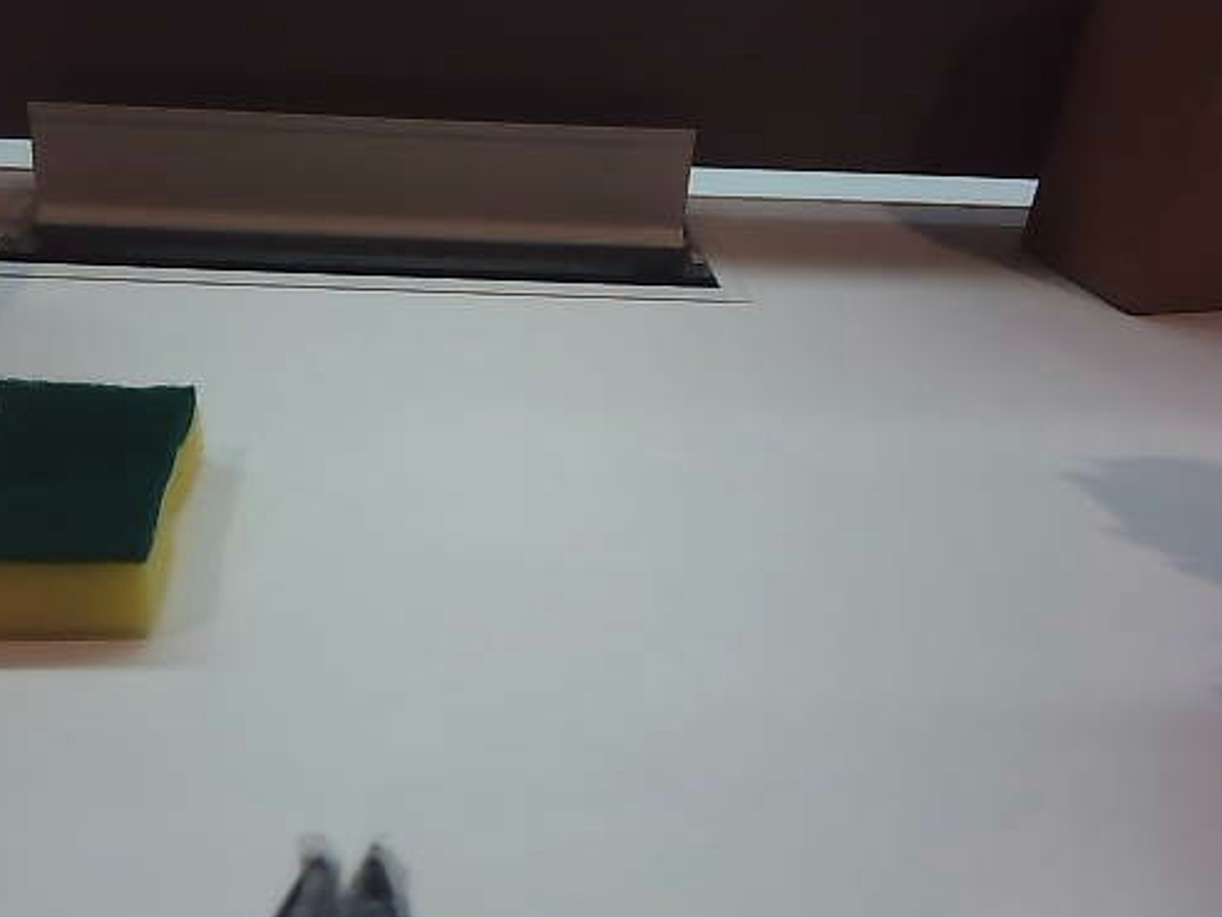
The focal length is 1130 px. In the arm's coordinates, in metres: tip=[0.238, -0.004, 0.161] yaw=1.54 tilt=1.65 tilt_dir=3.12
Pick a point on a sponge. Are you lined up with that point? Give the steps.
Sponge: at (38, 542)
Spot straight below the gripper: below the picture
Gap right in the picture: about -0.110 m
Gap up in the picture: about 0.201 m
Picture right, in the arm's axes = (cos(yaw), sin(yaw)) = (cos(1.54), sin(1.54)) = (0.031, 1.000)
Picture up, in the arm's axes = (-sin(yaw), cos(yaw)) = (-1.000, 0.031)
Move = gap right * picture right + gap up * picture up = -0.110 * (0.031, 1.000) + 0.201 * (-1.000, 0.031) = (-0.204, -0.104) m
New position = tip + move = (0.238, -0.004) + (-0.204, -0.104) = (0.034, -0.108) m
Distance to move = sqrt((-0.204)^2 + (-0.104)^2) = 0.229 m
Lined up (within 0.02 m)? 0.229 >= 0.02, so no
